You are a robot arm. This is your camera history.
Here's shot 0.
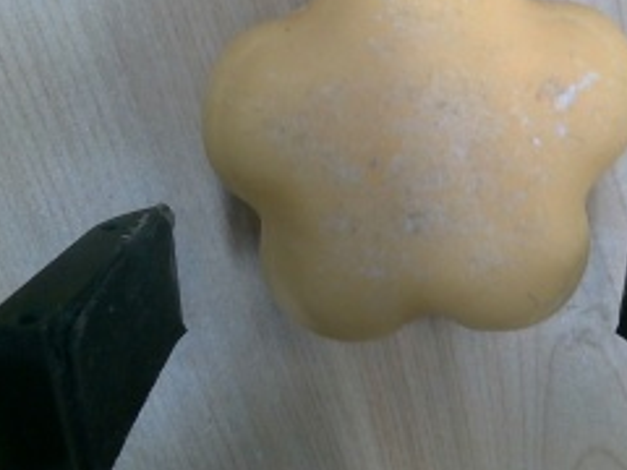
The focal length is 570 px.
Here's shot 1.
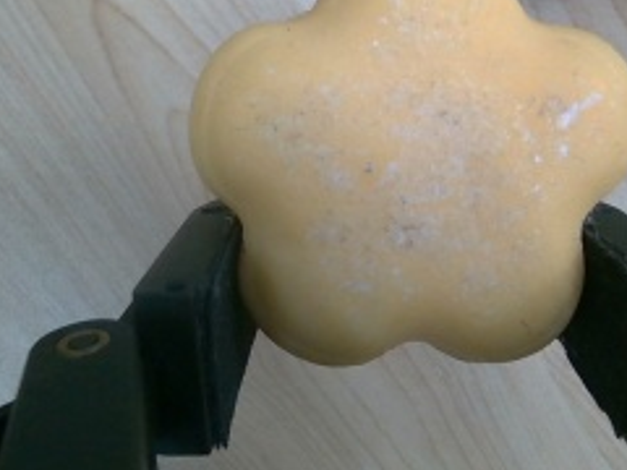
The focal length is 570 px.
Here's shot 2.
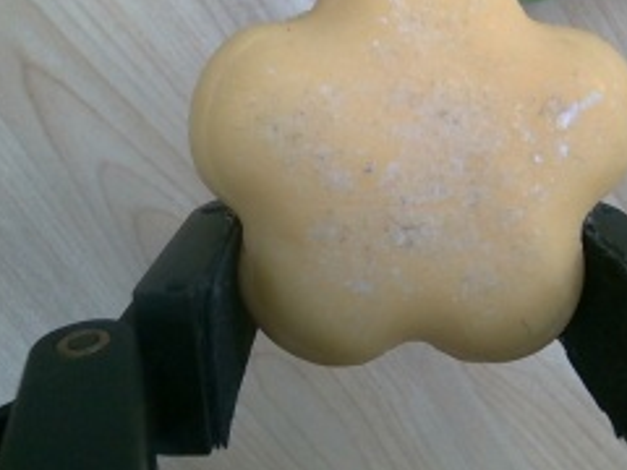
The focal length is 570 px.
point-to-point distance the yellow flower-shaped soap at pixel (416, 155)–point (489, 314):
22 mm
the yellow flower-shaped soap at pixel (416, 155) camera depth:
65 mm
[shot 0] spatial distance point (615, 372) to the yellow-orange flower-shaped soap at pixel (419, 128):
83 mm
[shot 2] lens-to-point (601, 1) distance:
157 mm
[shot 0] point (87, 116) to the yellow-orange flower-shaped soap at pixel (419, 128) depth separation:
47 mm
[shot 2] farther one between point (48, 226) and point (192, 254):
point (48, 226)
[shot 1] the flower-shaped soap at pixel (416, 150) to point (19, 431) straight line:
49 mm
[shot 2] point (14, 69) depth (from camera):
152 mm
